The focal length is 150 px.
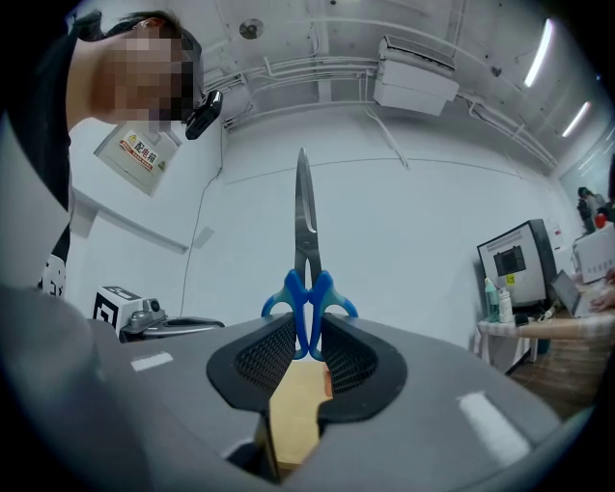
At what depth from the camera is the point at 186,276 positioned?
91.6 centimetres

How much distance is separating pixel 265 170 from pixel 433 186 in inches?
57.55

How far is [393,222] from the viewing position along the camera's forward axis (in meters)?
0.889

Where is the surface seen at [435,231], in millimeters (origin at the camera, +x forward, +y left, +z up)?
(823, -902, 102)

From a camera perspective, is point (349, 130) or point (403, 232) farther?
point (349, 130)

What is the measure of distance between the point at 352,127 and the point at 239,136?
133.0 centimetres

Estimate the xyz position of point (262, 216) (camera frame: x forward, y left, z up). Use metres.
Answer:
(1.042, 0.337, 0.218)

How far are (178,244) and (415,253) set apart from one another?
1621 millimetres

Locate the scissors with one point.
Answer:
(305, 280)

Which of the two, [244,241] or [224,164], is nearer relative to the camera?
[244,241]

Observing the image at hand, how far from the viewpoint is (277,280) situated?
87.8 centimetres

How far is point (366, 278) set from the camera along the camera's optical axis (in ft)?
2.655

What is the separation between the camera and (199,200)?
103.2 cm

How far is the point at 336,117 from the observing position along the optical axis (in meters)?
1.343

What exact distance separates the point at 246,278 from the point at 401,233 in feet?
3.466

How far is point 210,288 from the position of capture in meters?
0.913

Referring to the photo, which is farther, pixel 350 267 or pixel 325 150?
pixel 325 150

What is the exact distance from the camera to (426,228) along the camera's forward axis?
33.08 inches
